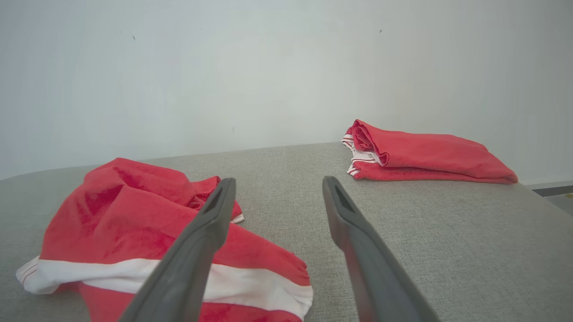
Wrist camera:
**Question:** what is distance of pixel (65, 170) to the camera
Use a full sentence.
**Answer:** The depth of pixel (65, 170) is 15.9 in.

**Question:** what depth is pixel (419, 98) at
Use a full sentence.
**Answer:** In camera coordinates, pixel (419, 98) has a depth of 22.3 in.

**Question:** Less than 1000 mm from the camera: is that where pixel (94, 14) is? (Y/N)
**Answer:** Y.

